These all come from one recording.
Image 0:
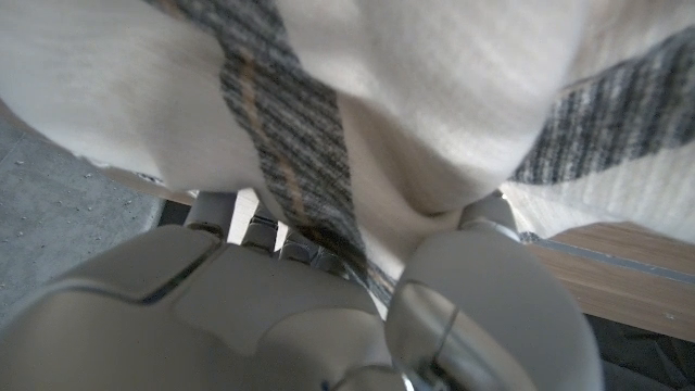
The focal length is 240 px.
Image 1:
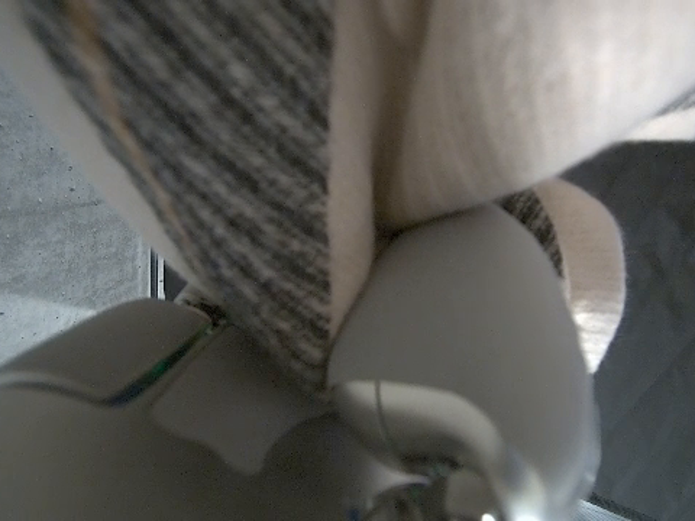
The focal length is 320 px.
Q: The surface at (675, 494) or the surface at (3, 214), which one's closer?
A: surface at (3, 214)
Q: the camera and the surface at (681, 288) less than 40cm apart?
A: no
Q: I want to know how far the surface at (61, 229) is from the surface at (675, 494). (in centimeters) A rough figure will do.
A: 136
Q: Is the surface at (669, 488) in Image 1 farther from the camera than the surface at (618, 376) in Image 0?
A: yes
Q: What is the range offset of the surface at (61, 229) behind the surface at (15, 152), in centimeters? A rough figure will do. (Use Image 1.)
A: 9
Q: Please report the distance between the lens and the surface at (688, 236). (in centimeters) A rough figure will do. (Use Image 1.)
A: 53
